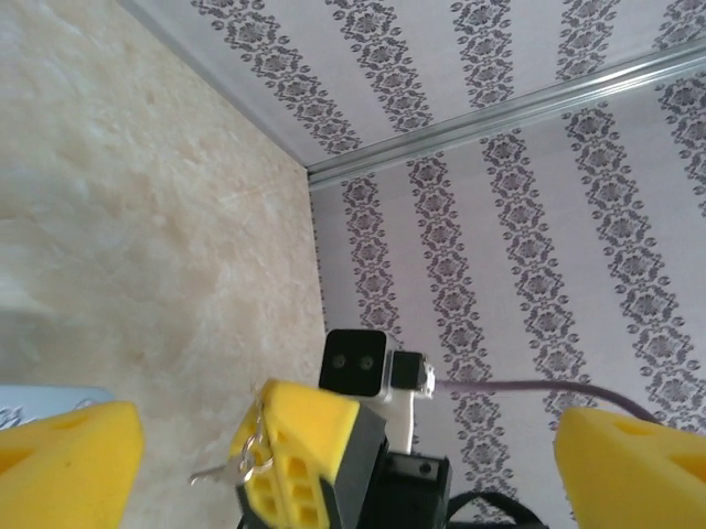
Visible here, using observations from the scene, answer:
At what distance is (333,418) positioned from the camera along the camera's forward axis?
0.172m

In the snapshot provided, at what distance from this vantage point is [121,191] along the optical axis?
0.372 metres

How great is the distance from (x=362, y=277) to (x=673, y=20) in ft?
1.952

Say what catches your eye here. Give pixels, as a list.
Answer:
- key [212,476]

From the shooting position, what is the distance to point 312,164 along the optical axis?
33.14 inches

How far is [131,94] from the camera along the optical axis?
16.09 inches

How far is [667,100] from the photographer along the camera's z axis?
26.18 inches

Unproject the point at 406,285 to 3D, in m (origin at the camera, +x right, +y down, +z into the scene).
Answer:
(0.106, 0.031, 0.762)

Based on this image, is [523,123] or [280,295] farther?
[523,123]

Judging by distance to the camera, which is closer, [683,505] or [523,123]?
[683,505]

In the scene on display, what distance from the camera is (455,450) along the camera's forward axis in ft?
2.213

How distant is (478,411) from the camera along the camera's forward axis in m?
0.674

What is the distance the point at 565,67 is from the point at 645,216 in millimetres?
260

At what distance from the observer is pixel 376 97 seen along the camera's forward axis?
2.249 ft

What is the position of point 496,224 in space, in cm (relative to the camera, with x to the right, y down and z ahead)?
(25.3, -7.4, 72.5)

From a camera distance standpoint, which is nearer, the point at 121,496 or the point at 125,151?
the point at 121,496

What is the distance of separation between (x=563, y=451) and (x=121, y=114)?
430 mm

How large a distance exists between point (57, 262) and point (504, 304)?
1.985ft
